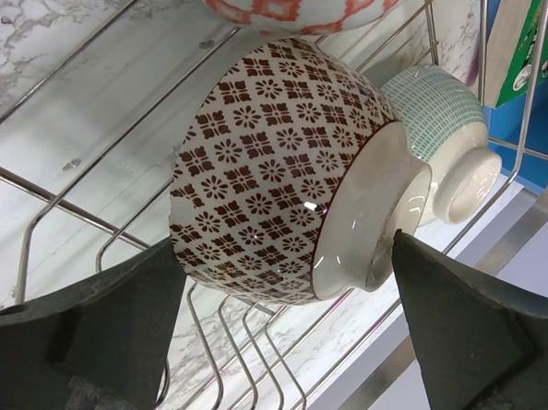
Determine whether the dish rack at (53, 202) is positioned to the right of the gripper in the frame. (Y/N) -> N
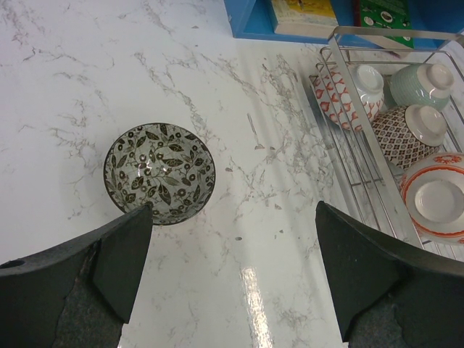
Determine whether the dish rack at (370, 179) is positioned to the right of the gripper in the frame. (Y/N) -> Y
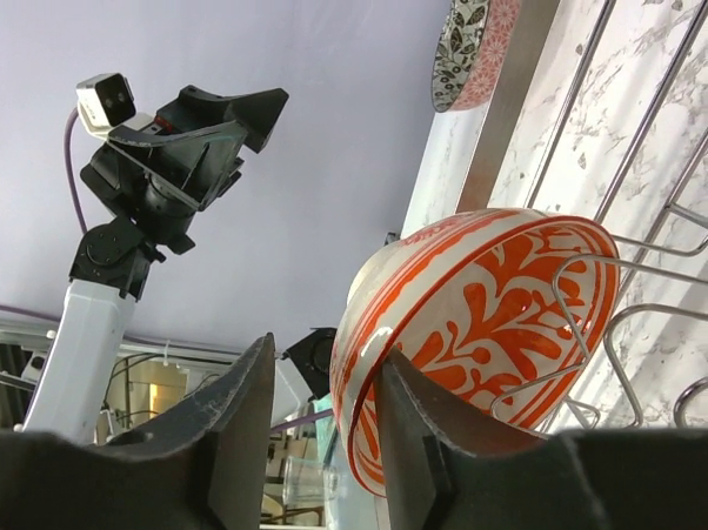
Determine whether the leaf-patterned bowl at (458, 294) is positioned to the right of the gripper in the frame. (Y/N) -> Y
